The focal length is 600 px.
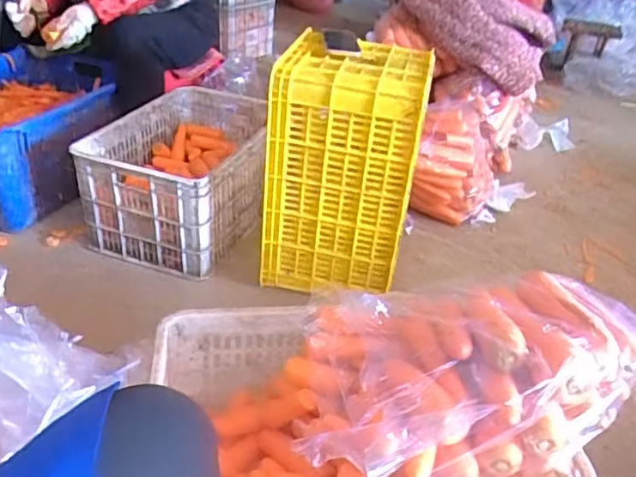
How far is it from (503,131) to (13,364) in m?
1.626

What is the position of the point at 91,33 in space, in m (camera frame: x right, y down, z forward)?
(-0.605, -0.547, 1.611)

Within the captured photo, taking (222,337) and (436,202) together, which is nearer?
(222,337)

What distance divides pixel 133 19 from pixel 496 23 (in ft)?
3.488

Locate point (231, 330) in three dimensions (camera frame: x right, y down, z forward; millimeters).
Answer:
(-131, 139, 909)

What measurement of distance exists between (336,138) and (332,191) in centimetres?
12.0

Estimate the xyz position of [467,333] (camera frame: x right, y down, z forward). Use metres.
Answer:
(0.171, 0.109, 0.690)

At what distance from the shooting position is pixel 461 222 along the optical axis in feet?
5.707

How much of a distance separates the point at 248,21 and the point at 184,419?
2.299 m

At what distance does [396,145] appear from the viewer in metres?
1.168

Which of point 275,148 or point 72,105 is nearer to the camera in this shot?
point 275,148

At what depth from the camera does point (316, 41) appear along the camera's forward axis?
1.276 metres

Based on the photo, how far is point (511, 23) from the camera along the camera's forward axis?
1.851 m

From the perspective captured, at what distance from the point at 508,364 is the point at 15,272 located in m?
1.236

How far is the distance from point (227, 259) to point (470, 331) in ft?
3.169

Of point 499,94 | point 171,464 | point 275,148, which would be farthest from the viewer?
point 499,94

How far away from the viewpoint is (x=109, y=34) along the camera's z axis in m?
1.650

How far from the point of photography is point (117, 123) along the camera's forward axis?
149.7cm

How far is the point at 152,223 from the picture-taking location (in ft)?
4.493

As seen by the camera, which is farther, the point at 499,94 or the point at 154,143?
the point at 499,94

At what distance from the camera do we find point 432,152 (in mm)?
1549

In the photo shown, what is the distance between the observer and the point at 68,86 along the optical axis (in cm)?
183.3

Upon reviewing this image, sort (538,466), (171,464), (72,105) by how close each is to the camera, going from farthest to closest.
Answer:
1. (72,105)
2. (538,466)
3. (171,464)
